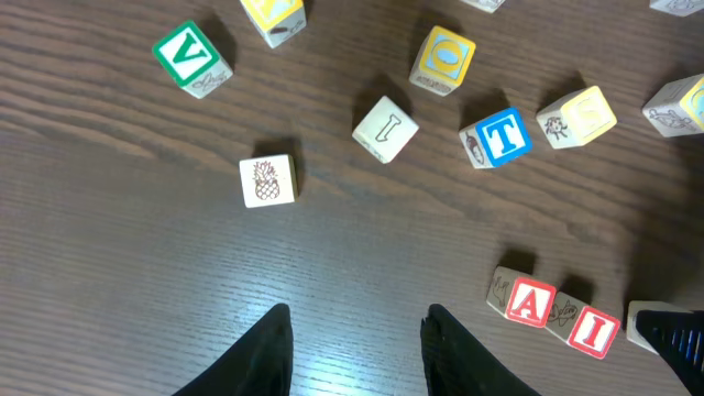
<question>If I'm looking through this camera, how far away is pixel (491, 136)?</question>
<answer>I'd estimate 229 millimeters.</answer>
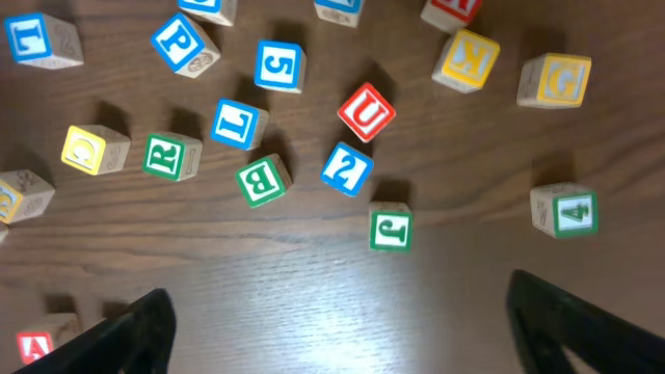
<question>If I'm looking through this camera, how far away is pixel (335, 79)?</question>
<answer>I'd estimate 261 millimeters.</answer>
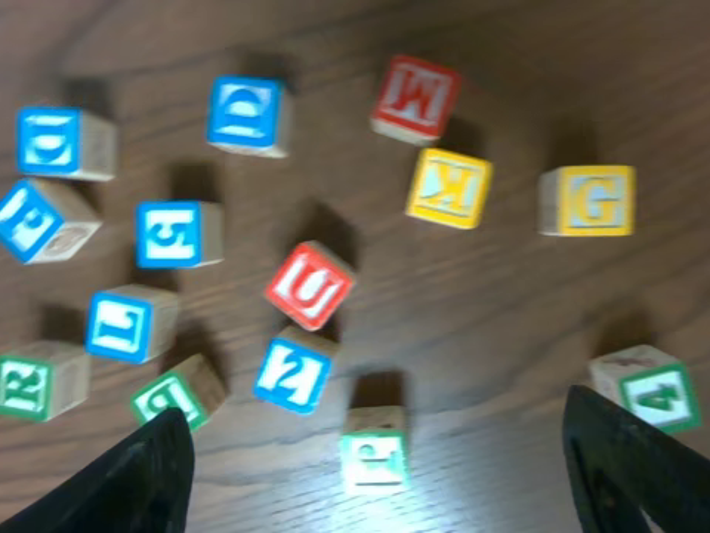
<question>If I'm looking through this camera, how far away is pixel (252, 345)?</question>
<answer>I'd estimate 257 millimeters.</answer>
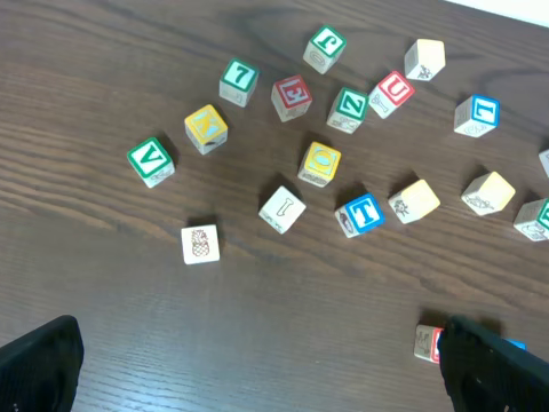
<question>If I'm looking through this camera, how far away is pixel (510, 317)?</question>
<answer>I'd estimate 384 millimeters.</answer>
